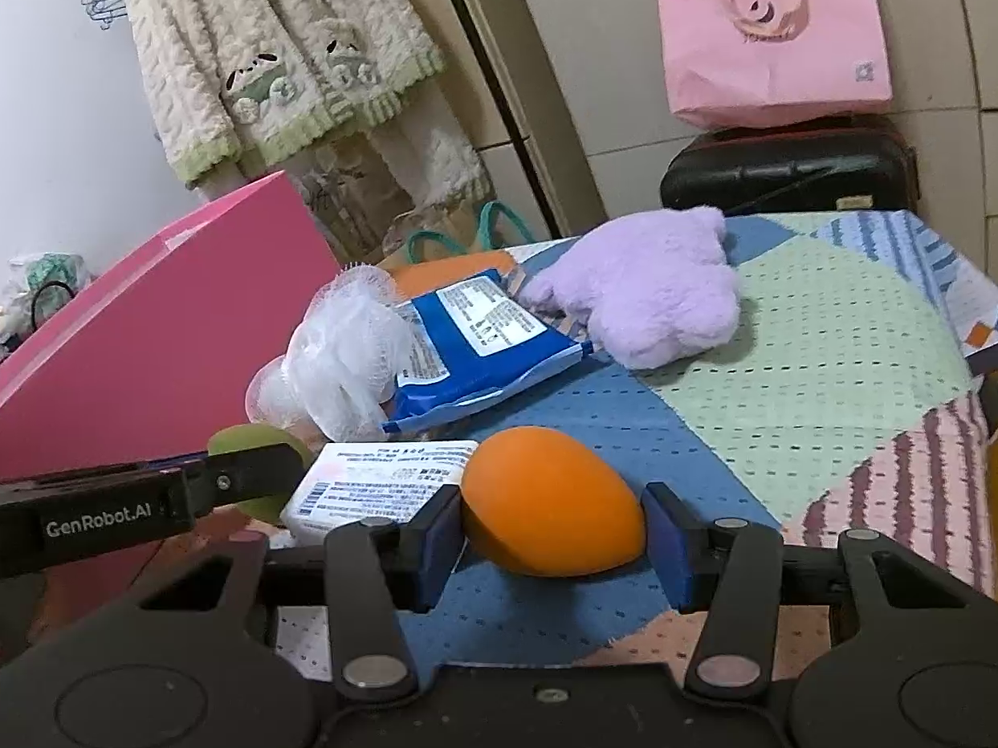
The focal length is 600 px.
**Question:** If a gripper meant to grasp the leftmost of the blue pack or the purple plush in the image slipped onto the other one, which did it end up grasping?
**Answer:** the purple plush

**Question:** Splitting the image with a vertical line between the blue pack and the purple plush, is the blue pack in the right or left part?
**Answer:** left

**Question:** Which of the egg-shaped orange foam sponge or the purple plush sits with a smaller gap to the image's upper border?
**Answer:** the purple plush

